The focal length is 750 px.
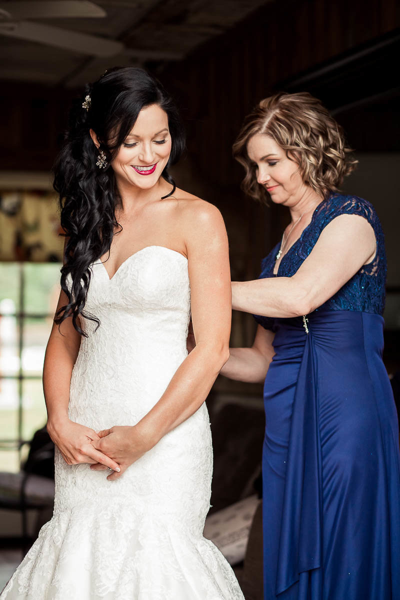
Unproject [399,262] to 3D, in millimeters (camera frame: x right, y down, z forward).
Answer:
(1081, -202, 4059)

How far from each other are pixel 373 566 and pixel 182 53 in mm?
4702

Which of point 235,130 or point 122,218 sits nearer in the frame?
point 122,218

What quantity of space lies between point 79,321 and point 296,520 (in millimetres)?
849

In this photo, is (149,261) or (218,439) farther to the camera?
(218,439)

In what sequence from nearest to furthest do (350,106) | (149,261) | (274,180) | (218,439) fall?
(149,261)
(274,180)
(350,106)
(218,439)

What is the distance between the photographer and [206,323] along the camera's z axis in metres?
1.88

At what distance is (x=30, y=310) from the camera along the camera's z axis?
23.5 ft

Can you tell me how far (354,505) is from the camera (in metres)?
2.10

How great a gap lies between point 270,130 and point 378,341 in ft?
2.38

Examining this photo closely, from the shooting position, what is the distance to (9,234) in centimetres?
700

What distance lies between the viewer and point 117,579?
179 centimetres

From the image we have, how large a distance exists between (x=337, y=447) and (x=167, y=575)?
0.61m

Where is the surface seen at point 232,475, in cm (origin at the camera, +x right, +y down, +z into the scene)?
(18, 98, 417)

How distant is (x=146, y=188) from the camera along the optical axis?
204cm

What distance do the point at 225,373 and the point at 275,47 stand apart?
2779 mm

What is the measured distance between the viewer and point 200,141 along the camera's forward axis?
582cm

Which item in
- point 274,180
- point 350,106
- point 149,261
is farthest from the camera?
point 350,106

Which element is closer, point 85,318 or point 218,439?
point 85,318

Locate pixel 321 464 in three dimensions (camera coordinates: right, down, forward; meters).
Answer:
(0.35, 0.47, 2.12)

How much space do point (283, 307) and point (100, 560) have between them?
0.83m

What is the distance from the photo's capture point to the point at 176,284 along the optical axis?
192 cm

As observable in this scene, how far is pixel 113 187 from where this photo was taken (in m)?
2.12
